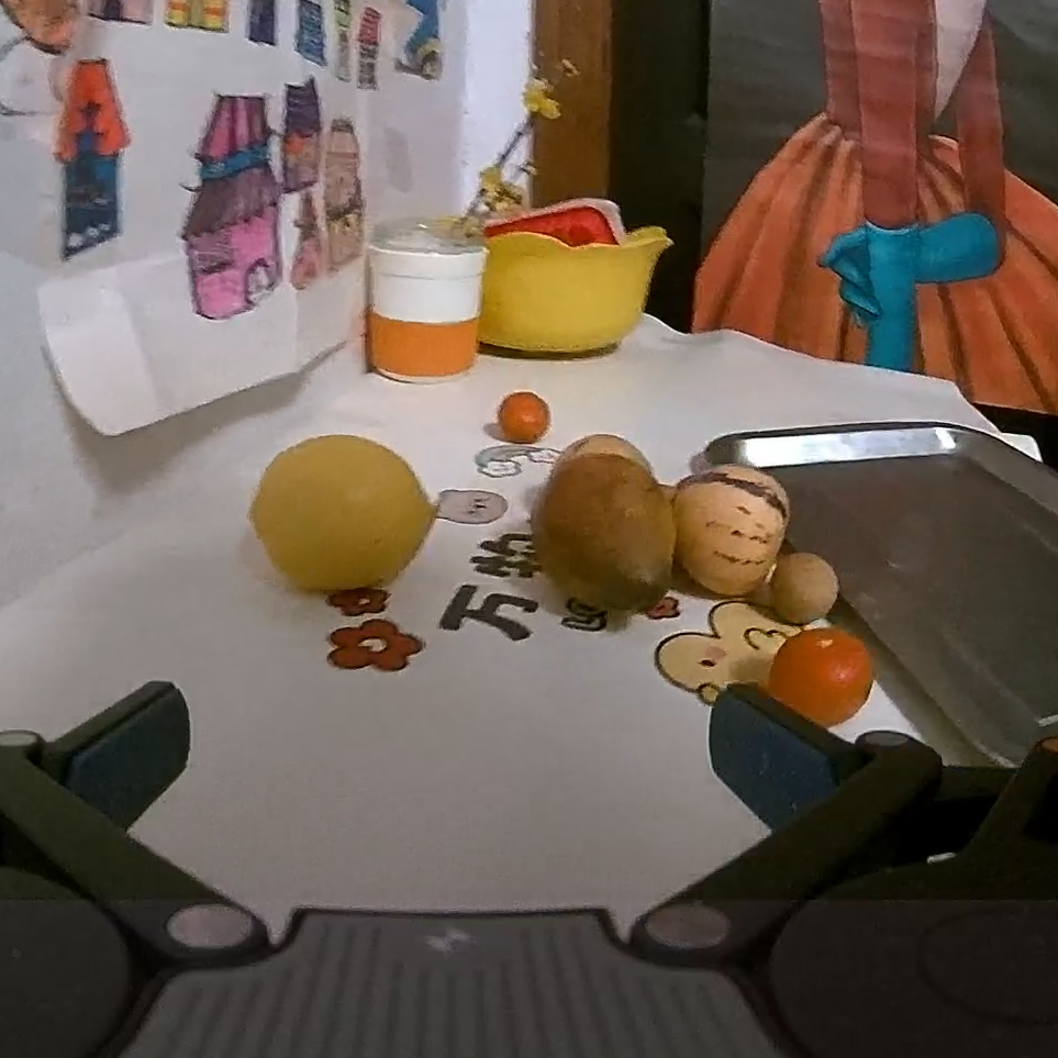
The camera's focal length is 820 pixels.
**Question:** If this photo were flipped left-to-right, would the yellow lemon be to the left or right of the brown pear-like fruit @ (603,530)?
**Answer:** right

**Question:** Viewed from the camera, which direction does the yellow lemon move if it trades places with the striped tan fruit @ (728,530): left or right?
**Answer:** right

